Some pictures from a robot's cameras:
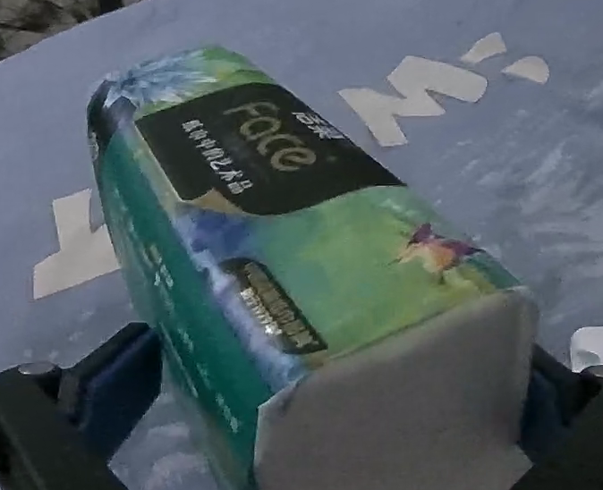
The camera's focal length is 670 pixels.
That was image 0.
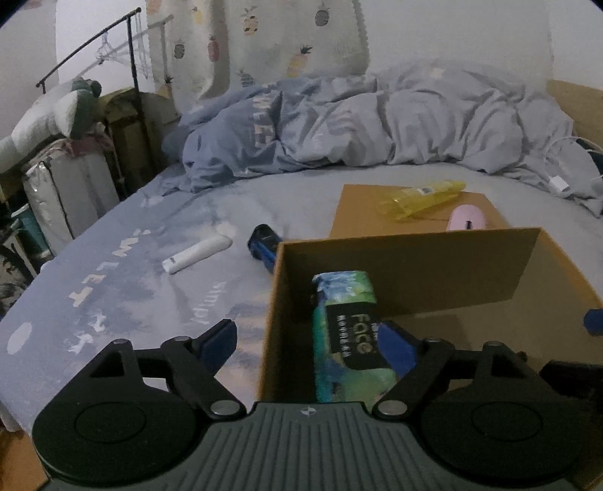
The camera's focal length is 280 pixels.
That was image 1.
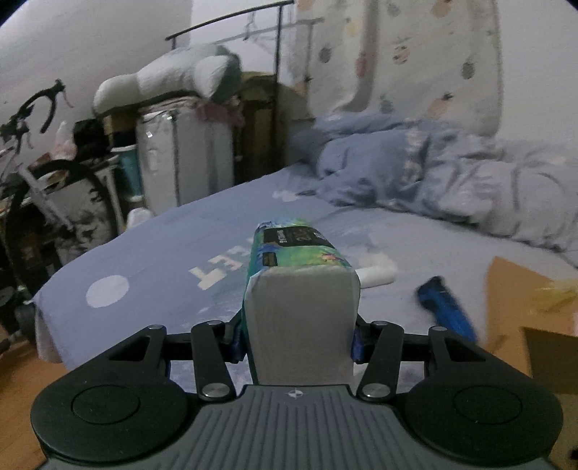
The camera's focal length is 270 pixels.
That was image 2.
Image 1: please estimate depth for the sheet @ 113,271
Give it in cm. 44.9 cm
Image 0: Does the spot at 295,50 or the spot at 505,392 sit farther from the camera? the spot at 295,50
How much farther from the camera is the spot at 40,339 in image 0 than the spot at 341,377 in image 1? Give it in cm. 8.8 cm
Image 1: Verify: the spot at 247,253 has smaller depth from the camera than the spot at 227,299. no
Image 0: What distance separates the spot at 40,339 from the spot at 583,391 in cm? 20.6 cm
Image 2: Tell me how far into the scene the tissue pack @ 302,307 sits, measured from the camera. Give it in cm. 9.9 cm
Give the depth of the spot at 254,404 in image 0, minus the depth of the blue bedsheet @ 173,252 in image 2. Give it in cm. -40.3 cm
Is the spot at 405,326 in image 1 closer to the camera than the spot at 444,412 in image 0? no
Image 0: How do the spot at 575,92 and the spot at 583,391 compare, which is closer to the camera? the spot at 583,391
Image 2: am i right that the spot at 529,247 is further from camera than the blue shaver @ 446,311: yes
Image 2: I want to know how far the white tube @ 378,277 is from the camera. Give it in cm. 44.7 cm
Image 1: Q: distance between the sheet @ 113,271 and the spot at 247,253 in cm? 28.3 cm
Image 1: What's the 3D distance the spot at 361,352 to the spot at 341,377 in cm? 2.1 cm
